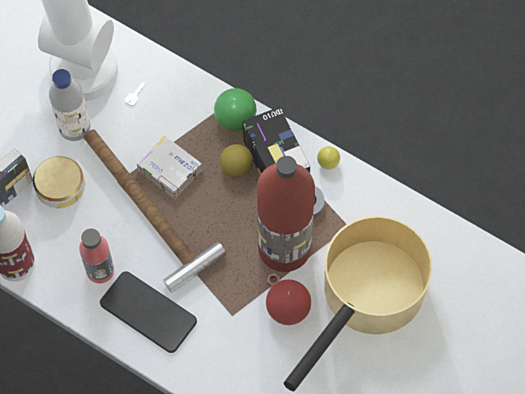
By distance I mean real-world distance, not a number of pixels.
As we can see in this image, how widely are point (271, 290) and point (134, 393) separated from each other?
942 millimetres

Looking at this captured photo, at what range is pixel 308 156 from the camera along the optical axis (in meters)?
2.425

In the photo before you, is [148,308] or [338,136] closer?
[148,308]

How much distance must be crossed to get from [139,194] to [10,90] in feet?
1.049

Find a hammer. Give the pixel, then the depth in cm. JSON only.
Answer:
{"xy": [157, 219], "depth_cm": 234.7}

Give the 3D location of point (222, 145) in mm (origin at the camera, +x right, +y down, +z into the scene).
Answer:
(-68, -88, 2433)

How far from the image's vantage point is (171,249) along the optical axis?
233.6 cm

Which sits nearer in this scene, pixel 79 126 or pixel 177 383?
pixel 177 383

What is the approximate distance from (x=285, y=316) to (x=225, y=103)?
388 millimetres

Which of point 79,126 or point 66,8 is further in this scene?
point 79,126

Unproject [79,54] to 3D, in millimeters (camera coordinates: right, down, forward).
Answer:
(-302, -236, 2345)

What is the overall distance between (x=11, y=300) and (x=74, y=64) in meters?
0.955

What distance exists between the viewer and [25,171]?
2.361 meters

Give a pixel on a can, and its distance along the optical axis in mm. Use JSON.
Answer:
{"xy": [58, 181], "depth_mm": 2368}

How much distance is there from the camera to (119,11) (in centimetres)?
352.5

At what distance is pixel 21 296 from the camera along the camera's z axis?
232.0 centimetres

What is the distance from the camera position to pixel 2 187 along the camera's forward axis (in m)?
2.334

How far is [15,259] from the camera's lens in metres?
2.254

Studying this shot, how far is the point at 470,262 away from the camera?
2341 millimetres
